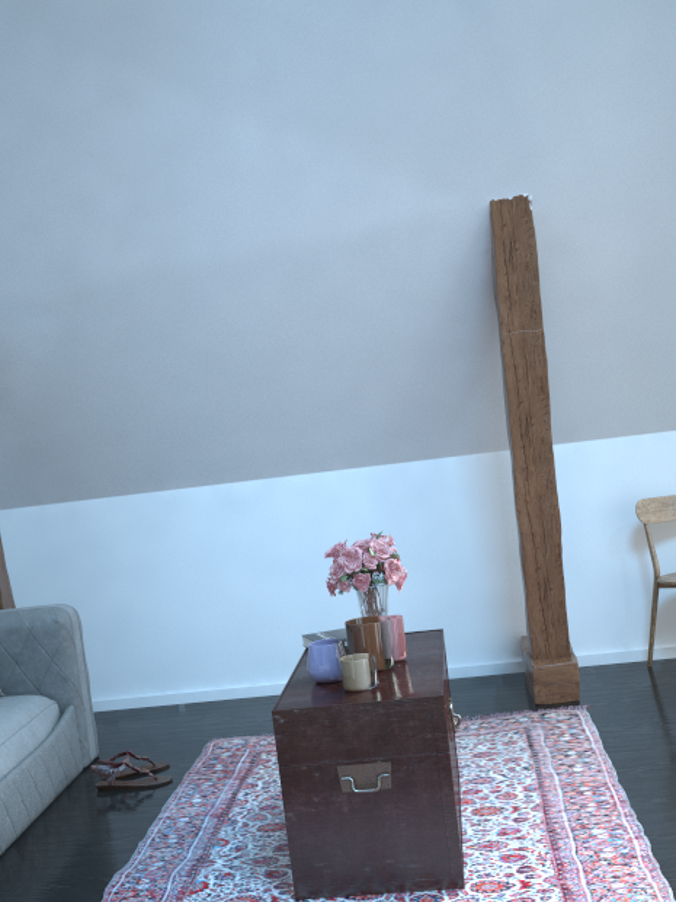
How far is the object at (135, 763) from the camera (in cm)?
464.5
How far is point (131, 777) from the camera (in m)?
4.44
